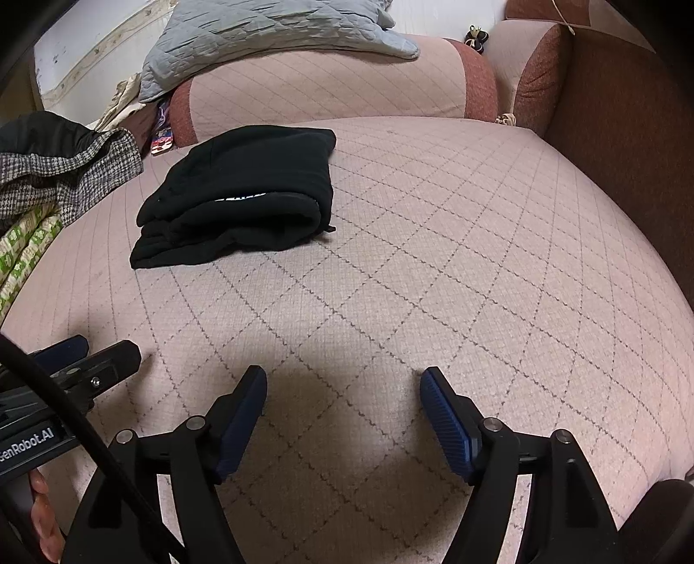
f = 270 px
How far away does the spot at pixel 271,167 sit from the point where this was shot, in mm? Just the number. 185
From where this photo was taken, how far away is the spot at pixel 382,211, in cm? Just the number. 21.2
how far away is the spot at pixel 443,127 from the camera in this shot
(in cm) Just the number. 36.2
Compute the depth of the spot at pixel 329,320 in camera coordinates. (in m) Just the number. 0.150
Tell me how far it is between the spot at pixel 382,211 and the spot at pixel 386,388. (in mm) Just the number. 147
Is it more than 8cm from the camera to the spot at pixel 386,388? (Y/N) Y.
